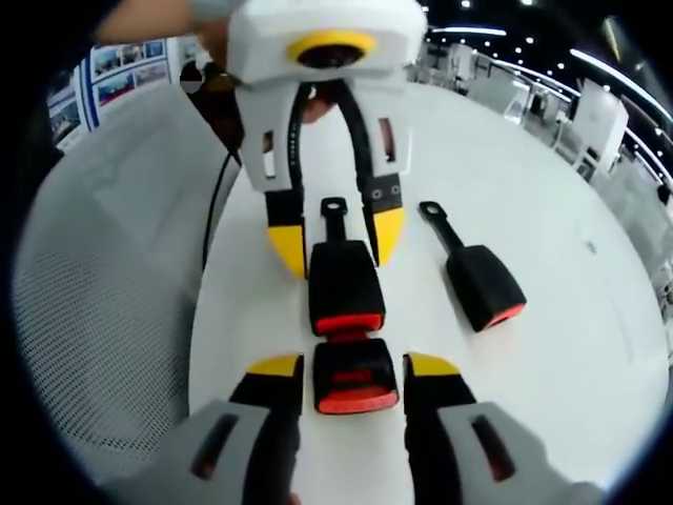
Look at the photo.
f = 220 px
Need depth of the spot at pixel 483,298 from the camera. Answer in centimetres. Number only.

14.3

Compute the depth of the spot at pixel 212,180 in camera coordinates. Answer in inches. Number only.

10.1

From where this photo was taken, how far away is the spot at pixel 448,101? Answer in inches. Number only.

30.8

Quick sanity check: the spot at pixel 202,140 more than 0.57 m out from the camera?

Nope.

